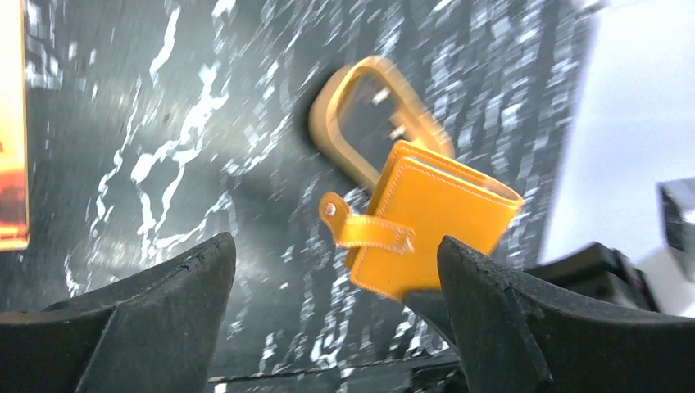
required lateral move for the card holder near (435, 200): Right
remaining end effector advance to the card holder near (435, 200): 5.0 centimetres
